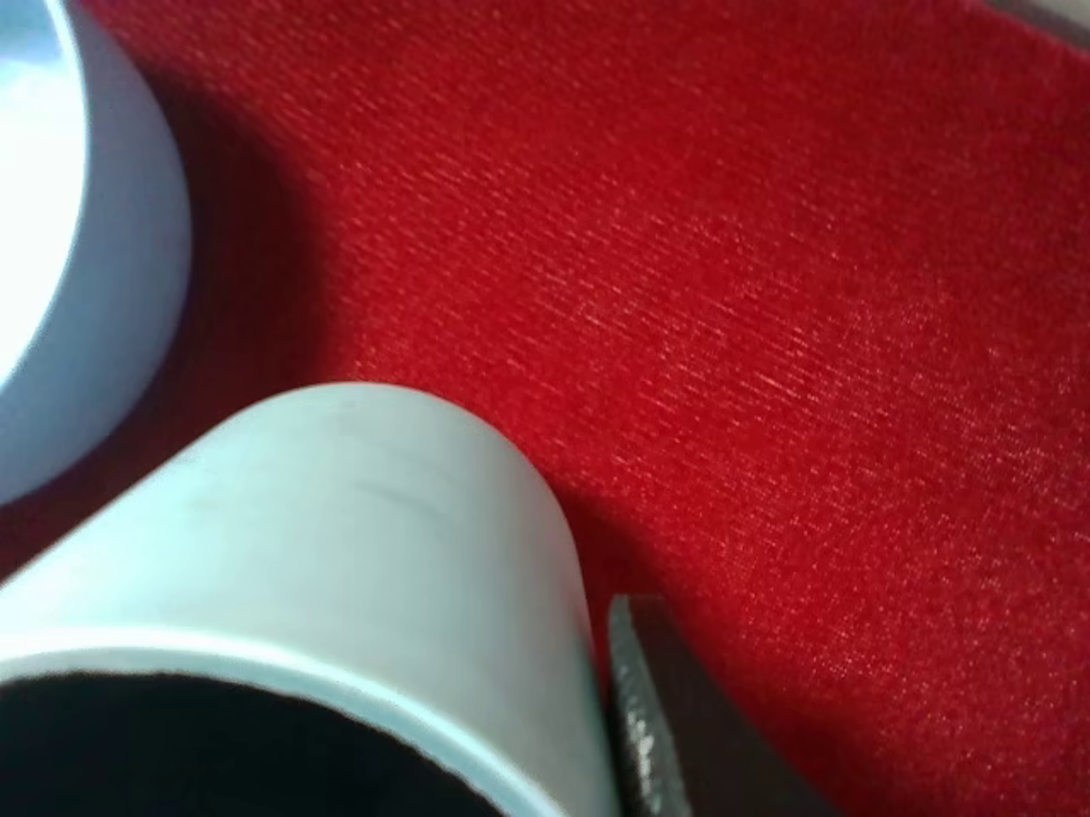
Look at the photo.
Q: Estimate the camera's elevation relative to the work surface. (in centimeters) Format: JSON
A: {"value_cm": 19.2}
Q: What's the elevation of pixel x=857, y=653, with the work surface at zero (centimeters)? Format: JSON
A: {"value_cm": 0.0}
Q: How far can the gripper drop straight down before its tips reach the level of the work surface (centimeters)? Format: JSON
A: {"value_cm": 7.0}
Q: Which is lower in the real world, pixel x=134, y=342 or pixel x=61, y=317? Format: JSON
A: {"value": "pixel x=134, y=342"}
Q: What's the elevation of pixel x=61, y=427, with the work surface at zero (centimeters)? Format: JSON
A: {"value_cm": 3.0}
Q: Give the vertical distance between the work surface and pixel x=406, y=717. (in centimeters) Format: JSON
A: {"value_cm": 12.0}
